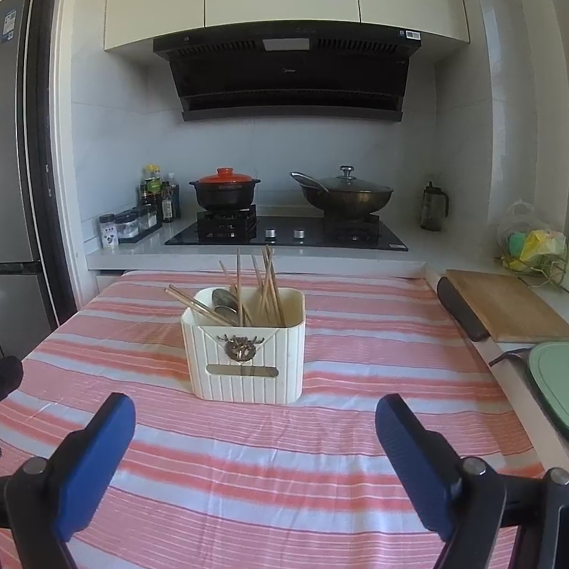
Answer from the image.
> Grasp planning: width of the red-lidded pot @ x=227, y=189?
about 0.206m
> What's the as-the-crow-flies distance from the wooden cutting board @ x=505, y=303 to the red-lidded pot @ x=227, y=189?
about 0.892m
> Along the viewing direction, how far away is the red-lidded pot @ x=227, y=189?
about 1.089m
